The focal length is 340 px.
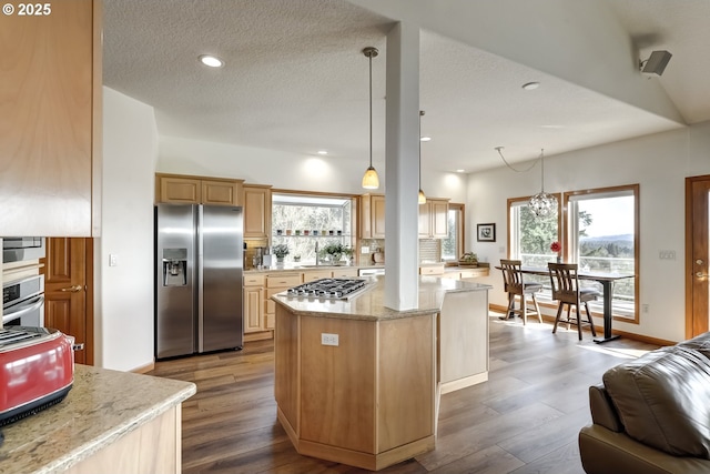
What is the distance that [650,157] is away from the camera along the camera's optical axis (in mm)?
4418

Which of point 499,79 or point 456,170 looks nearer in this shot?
point 499,79

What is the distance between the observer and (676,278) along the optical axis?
4.20 metres

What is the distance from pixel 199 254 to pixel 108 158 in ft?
4.24

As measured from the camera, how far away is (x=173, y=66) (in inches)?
106

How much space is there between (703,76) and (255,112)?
4554mm

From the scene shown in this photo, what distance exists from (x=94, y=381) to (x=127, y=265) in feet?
8.87

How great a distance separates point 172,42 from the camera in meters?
2.37

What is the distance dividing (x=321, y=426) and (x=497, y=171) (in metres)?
5.70

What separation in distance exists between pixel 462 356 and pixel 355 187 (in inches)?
136

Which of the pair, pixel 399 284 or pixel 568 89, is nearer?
pixel 399 284

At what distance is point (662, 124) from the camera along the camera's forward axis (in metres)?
4.02

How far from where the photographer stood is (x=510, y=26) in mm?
2613

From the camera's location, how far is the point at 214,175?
189 inches

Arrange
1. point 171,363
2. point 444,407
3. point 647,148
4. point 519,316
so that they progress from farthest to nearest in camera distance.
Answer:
point 519,316 > point 647,148 > point 171,363 > point 444,407

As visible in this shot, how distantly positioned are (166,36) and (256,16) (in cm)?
70

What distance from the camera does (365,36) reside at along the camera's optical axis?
227cm

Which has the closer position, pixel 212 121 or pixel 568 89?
pixel 568 89

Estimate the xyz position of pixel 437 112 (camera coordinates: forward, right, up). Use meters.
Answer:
(3.59, 0.86, 1.30)

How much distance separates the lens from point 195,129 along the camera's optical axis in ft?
13.7

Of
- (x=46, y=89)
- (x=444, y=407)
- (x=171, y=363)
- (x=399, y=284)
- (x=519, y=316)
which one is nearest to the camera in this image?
(x=46, y=89)

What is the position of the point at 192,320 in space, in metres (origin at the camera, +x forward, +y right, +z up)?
(3.90, -1.85, -0.94)

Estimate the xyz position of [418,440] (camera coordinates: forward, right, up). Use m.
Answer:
(2.16, 0.40, -1.28)
